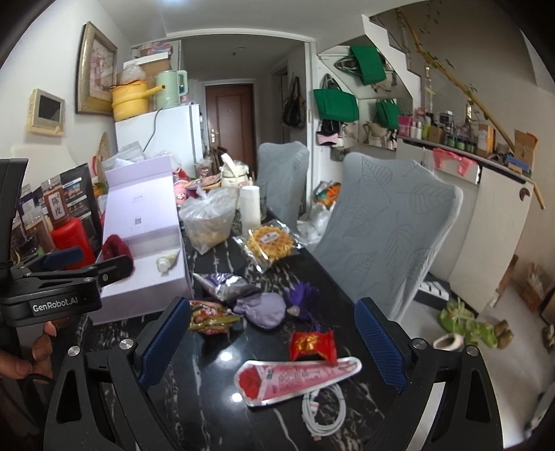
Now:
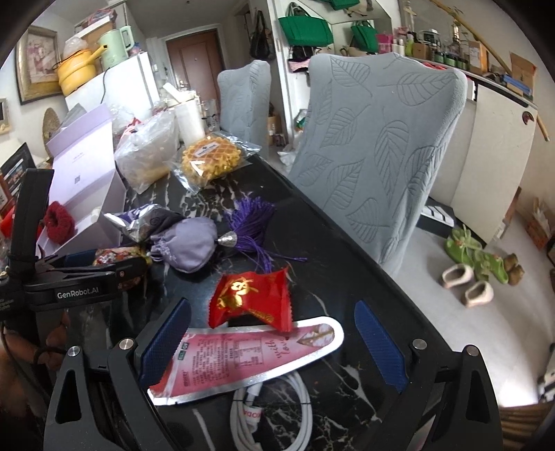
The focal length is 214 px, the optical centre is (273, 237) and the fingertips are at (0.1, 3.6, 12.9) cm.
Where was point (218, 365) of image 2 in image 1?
[295, 380]
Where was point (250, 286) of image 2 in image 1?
[317, 339]
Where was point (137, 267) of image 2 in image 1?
[234, 321]
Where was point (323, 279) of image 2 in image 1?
[349, 338]
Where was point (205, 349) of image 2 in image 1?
[286, 372]
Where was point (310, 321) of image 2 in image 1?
[344, 358]
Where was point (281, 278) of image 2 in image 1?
[329, 336]
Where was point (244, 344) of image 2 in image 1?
[309, 369]
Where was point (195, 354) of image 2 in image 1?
[279, 375]
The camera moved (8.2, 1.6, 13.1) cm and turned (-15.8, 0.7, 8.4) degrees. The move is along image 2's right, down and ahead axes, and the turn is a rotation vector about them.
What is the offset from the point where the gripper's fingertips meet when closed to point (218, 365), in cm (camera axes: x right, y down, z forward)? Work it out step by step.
Same point in image 1: (295, 380)
Lens distortion: too large to triangulate
Estimated depth ≈ 12.3 cm
Right of the camera ≈ -3.7 cm
Down from the camera ≈ 8.7 cm
From the fingertips = (right, down, depth) − fingertips = (-3.7, 8.7, 12.3) − (0.1, 3.6, 12.9) = (-3.8, 5.1, -0.6) cm
Between the fingers? no
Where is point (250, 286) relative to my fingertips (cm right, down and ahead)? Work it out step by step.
Same point in image 1: (317, 339)
Lens distortion: too large to triangulate
Estimated depth ≈ 14.2 cm
Right of the camera ≈ -1.5 cm
Down from the camera ≈ 3.4 cm
From the fingertips = (right, down, depth) − fingertips = (-1.5, 3.4, 14.2) − (0.1, 3.6, 12.9) = (-1.6, -0.2, 1.3) cm
Between the fingers? maybe
